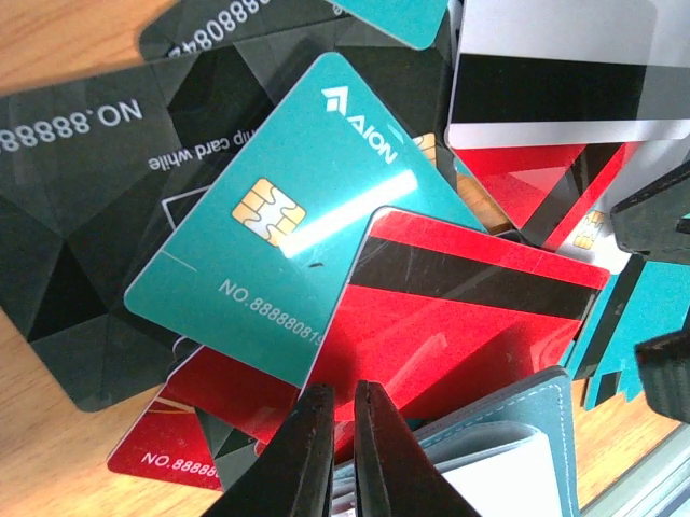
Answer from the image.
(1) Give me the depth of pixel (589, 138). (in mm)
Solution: 102 mm
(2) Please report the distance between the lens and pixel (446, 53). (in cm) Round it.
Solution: 8 cm
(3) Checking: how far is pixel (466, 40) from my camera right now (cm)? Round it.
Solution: 8 cm
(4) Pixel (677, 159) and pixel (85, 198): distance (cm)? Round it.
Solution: 15 cm
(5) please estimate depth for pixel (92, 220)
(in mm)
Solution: 64 mm
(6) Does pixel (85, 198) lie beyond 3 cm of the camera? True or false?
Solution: True
